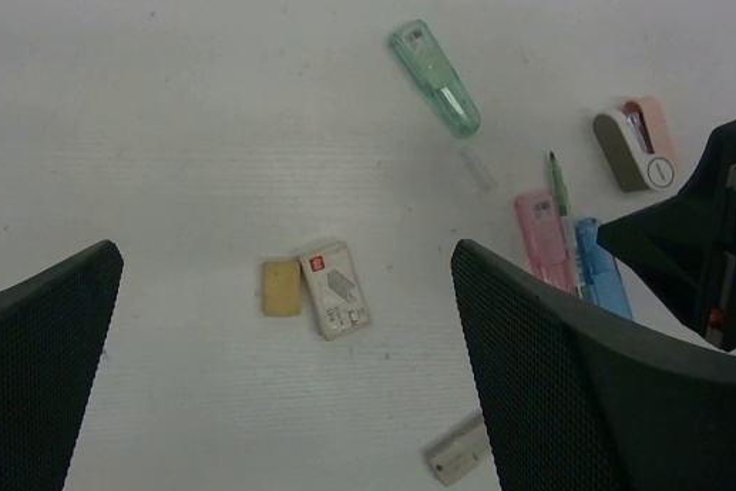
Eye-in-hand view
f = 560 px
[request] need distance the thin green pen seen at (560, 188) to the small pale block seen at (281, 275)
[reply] 20.2 cm
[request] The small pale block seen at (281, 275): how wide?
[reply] 2.1 cm
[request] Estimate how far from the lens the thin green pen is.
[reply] 38.0 cm
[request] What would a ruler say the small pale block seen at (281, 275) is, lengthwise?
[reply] 3.1 cm
